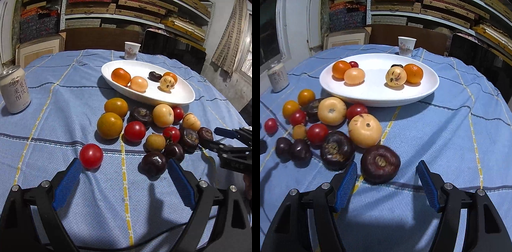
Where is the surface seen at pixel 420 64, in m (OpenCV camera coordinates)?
(0.091, -0.168, 0.283)

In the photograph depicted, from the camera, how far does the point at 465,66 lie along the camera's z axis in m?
0.453

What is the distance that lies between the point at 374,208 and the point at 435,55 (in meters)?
0.653

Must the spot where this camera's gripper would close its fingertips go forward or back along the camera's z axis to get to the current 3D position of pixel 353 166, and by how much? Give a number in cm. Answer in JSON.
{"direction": "back", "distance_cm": 2.1}

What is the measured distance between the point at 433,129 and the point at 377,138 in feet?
0.295

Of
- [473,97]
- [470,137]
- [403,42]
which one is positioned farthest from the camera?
[403,42]

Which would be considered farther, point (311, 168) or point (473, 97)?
point (473, 97)

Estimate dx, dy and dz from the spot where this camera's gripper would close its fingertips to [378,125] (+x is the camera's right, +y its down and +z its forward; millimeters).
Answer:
(-12, -44, 13)

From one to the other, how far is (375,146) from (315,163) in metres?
0.082

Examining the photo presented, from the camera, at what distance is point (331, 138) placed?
13.0 centimetres

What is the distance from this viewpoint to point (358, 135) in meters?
0.129

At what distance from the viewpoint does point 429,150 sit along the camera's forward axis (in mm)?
145

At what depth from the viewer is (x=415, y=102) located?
0.214 metres

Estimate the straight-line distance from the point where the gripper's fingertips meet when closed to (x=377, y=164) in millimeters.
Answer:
18

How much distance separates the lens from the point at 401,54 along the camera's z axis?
426mm

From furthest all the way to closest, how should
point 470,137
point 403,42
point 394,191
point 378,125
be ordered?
point 403,42
point 470,137
point 378,125
point 394,191

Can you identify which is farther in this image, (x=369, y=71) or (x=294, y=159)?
(x=369, y=71)

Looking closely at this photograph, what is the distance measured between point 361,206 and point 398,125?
119 mm

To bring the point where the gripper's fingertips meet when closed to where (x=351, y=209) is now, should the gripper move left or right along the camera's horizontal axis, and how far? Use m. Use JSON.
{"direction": "left", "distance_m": 0.039}

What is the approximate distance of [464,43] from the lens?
2.508 ft

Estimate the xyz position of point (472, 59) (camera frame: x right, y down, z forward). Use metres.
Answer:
(0.866, -0.692, 0.829)

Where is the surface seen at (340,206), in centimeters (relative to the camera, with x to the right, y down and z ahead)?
(-3.1, 5.3, 6.2)

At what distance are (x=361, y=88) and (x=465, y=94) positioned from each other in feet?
0.804

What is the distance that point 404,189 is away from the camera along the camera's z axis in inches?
4.43

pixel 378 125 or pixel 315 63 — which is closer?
pixel 378 125

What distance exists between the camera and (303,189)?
10.1 cm

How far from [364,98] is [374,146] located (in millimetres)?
64
